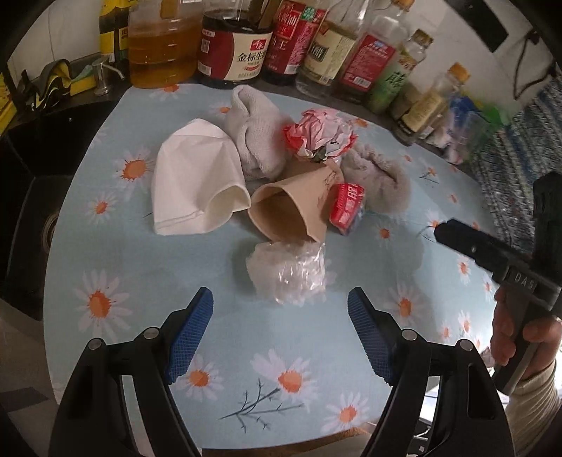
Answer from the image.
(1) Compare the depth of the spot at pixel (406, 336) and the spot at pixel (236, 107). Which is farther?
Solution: Out of the spot at pixel (406, 336) and the spot at pixel (236, 107), the one further from the camera is the spot at pixel (236, 107).
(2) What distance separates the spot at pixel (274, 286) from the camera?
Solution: In camera coordinates, the spot at pixel (274, 286) has a depth of 14.4 cm.
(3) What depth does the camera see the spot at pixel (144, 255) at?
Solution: Along the camera's viewing axis, the spot at pixel (144, 255) is 15.4 cm out.
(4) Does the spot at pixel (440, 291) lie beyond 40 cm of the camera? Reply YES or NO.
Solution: NO
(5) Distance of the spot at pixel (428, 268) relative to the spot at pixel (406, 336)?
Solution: The vector from the spot at pixel (406, 336) to the spot at pixel (428, 268) has a length of 22.6 cm.
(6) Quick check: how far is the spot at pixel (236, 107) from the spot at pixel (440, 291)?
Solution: The 3D distance between the spot at pixel (236, 107) and the spot at pixel (440, 291) comes to 33.0 cm.
